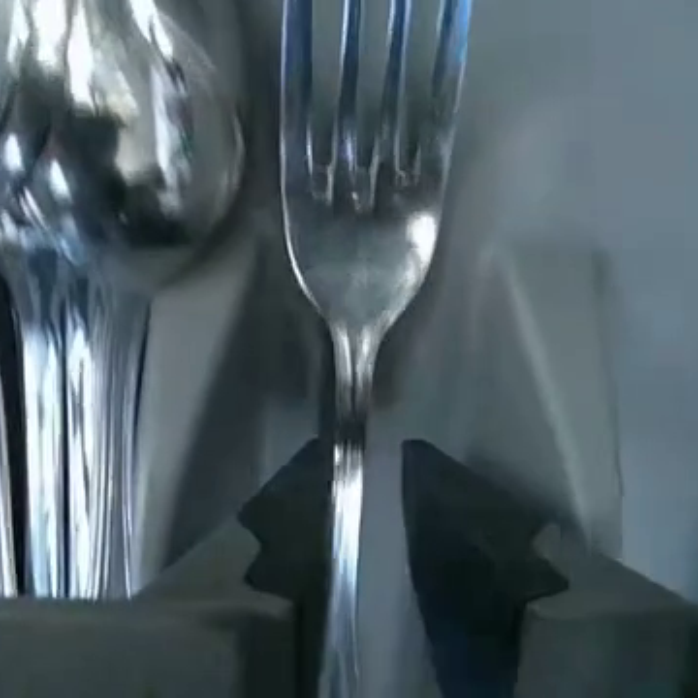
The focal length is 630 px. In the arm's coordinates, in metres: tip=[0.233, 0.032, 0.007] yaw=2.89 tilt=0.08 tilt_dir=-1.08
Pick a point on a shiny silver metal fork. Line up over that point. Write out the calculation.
Shiny silver metal fork: pixel (359, 214)
Spot straight below the gripper: (373, 439)
Offset right in the image ≈ -0.002 m
Offset up in the image ≈ 0.042 m
Image right, in the arm's axes = (cos(yaw), sin(yaw)) = (cos(2.89), sin(2.89)) = (-0.969, 0.249)
Image up, in the arm's axes = (-sin(yaw), cos(yaw)) = (-0.249, -0.969)
Move = offset right * image right + offset up * image up = -0.002 * (-0.969, 0.249) + 0.042 * (-0.249, -0.969) = (-0.009, -0.041) m
Goal = tip + move = (0.233, 0.032) + (-0.009, -0.041) = (0.224, -0.009) m
Distance to move = sqrt((-0.009)^2 + (-0.041)^2) = 0.042 m
Lined up to begin with (within 0.02 m)? 0.042 >= 0.02, so no
